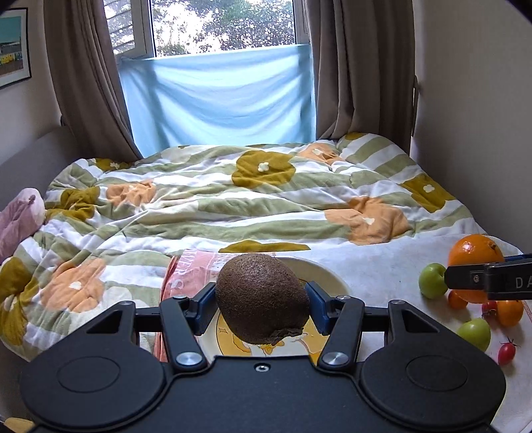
Seen from the camera, is the motion left or right when the hand shifts sideways from where the kiwi is to where the green apple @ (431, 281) is?
Right.
Which way should the gripper drift, left or right, to steer clear of the green apple?
Left.
